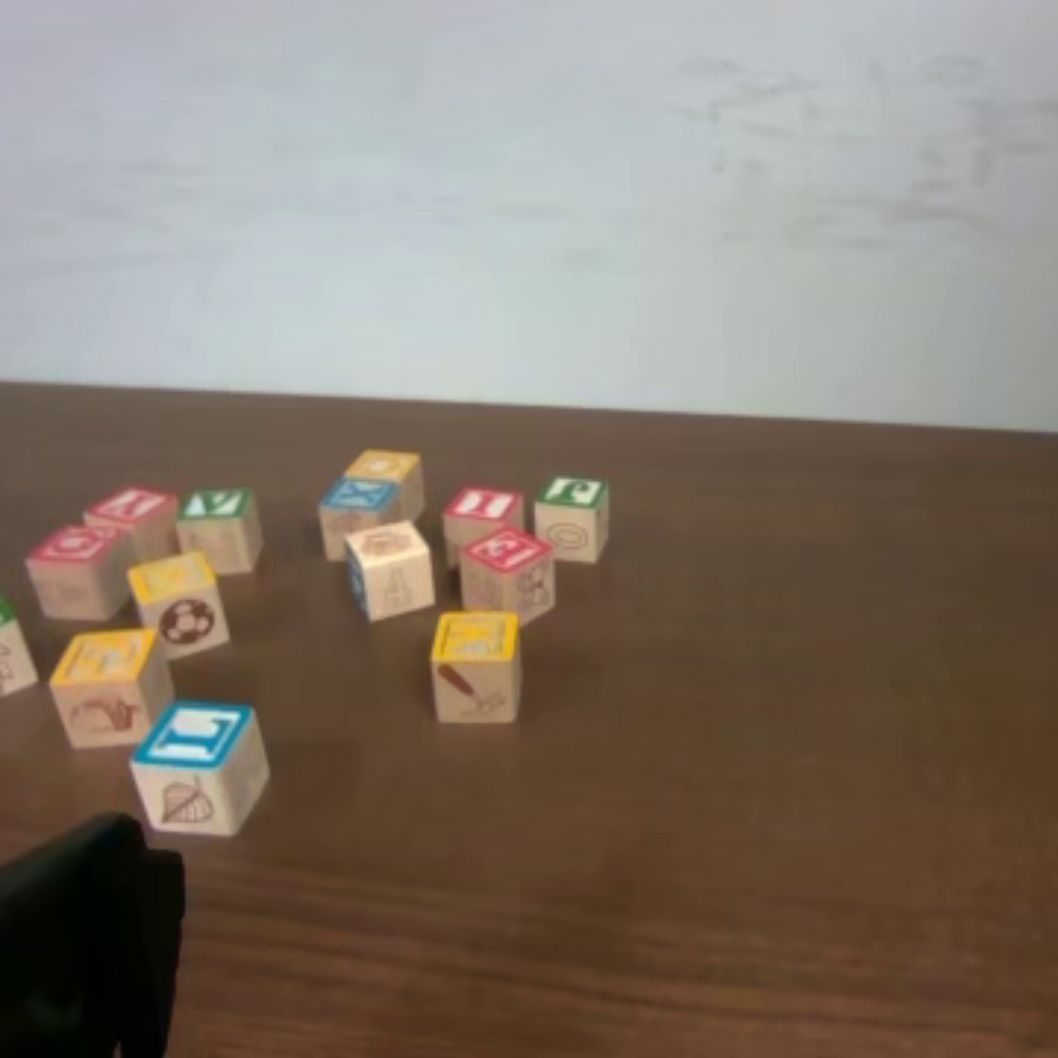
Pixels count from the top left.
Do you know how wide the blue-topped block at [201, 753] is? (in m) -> 0.044 m
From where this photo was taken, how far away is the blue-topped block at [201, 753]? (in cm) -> 30.6 cm
